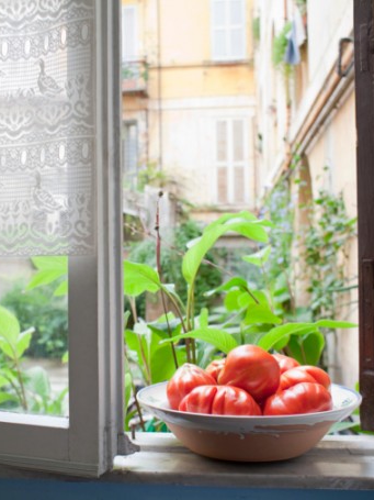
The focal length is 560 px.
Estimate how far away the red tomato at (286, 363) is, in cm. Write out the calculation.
Endpoints: (280, 373), (300, 364)
Real span ≈ 4.0 cm
Span in the image = √((300 − 280)² + (373 − 364)²) = 22 px
Distance = focal length × real span ÷ span in the image = 560 × 4.0 ÷ 22 = 101.8 cm
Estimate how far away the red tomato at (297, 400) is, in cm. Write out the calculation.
Endpoints: (263, 406), (331, 398)
Real span ≈ 10.4 cm
Span in the image = √((331 − 263)² + (406 − 398)²) = 68 px
Distance = focal length × real span ÷ span in the image = 560 × 10.4 ÷ 68 = 85.6 cm
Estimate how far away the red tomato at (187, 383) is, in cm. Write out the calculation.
Endpoints: (168, 404), (211, 375)
Real span ≈ 8.4 cm
Span in the image = √((211 − 168)² + (404 − 375)²) = 52 px
Distance = focal length × real span ÷ span in the image = 560 × 8.4 ÷ 52 = 90.5 cm
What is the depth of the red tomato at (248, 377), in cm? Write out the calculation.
Endpoints: (225, 358), (279, 384)
Real span ≈ 9.6 cm
Span in the image = √((279 − 225)² + (384 − 358)²) = 60 px
Distance = focal length × real span ÷ span in the image = 560 × 9.6 ÷ 60 = 89.6 cm
